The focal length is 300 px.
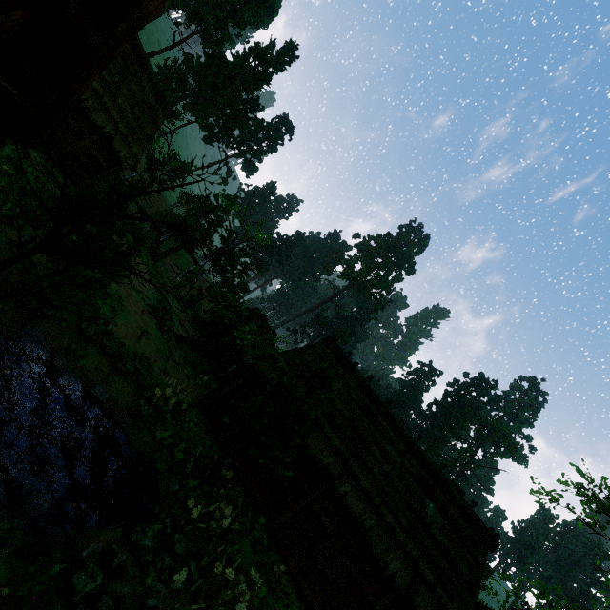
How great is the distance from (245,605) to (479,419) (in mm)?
76921

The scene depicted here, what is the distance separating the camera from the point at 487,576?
171 ft

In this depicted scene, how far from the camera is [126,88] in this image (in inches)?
711

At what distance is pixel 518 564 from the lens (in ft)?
237

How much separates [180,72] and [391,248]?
175 ft

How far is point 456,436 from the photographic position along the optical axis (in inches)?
2552

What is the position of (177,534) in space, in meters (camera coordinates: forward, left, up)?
(8.06, 3.36, -6.06)

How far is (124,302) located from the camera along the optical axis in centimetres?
1389

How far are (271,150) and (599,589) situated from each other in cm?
12326

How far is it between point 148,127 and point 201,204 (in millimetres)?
27953

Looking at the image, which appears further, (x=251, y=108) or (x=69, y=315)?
(x=251, y=108)

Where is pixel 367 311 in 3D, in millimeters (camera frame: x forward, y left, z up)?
(73375, -15019, -1490)

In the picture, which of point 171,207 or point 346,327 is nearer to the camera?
point 171,207

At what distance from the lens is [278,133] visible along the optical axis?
63938 millimetres

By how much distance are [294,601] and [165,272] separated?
30.0 m

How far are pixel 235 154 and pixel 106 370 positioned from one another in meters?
61.1

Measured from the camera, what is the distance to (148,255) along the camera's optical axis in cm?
2675

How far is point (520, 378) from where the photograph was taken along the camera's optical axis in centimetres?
7612

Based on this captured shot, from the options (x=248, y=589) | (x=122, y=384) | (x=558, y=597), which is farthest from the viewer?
(x=558, y=597)

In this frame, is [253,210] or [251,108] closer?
[251,108]

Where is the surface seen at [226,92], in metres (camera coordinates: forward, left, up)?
(49.75, 12.83, 34.59)

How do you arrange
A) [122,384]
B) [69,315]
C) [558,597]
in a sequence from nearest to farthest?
[69,315] → [122,384] → [558,597]

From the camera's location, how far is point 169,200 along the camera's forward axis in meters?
64.0
